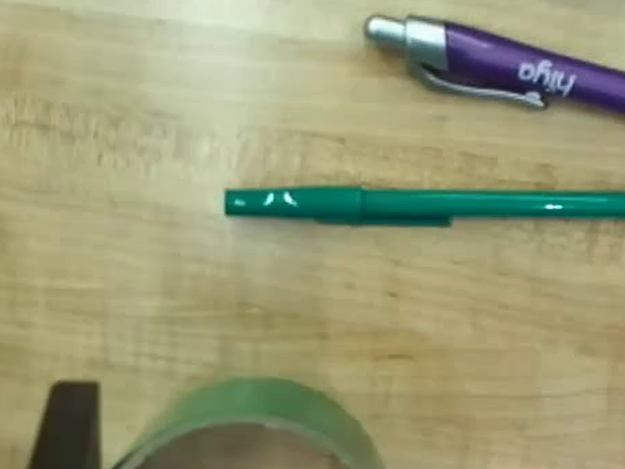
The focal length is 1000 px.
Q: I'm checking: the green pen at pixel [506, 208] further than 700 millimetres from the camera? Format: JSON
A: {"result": false}
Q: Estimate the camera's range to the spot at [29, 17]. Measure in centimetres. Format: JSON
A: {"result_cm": 30}
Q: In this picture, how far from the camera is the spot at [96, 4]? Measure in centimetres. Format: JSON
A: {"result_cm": 30}
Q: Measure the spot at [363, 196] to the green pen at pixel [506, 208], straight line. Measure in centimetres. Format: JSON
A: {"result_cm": 4}
